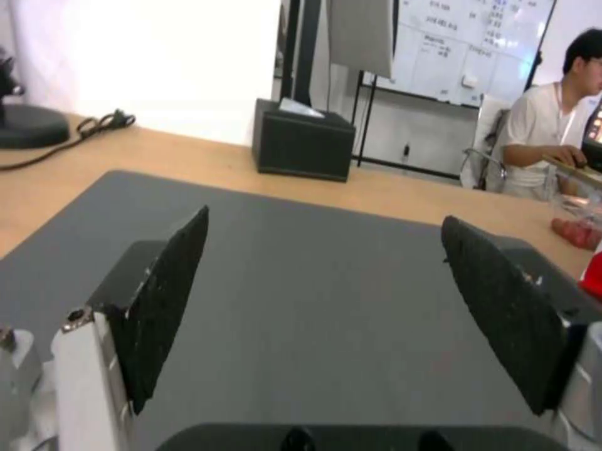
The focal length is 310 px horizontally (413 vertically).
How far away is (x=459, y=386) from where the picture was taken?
293 millimetres

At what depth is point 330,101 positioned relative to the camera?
2968 millimetres

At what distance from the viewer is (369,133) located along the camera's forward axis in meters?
3.088

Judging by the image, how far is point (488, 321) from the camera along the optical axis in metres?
0.101

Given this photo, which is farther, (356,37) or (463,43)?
(463,43)

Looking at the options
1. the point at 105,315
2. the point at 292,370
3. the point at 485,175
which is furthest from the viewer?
the point at 485,175

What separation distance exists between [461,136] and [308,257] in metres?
3.323

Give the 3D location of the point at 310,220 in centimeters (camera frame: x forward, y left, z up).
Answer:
(49.6, -1.9, 1.0)

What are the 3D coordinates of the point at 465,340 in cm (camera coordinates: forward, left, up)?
(34.5, -19.0, -9.6)

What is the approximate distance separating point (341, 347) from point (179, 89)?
60.1cm

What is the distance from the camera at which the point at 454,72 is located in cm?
280.6

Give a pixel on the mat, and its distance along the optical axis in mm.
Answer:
(313, 282), 374 mm

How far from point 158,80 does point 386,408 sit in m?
0.682

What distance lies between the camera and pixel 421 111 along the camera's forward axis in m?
3.062

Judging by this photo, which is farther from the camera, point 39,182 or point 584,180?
point 584,180

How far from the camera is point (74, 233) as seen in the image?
35.1 centimetres

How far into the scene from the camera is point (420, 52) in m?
2.732

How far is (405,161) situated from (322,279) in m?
3.104
